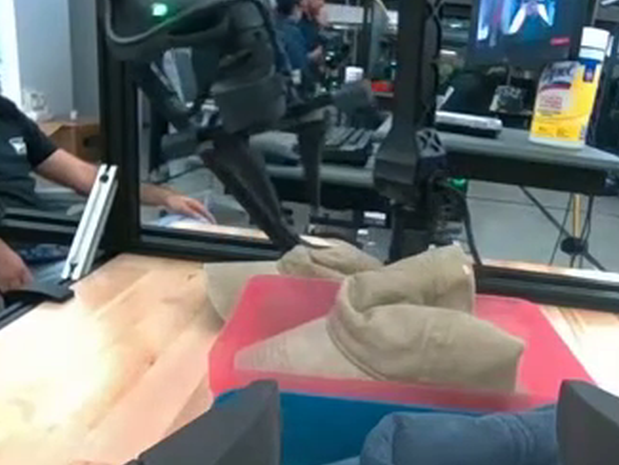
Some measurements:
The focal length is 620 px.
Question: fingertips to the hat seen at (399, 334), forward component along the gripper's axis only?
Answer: 26.9 centimetres.

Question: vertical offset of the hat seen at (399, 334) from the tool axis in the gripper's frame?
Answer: Down 10.3 centimetres.

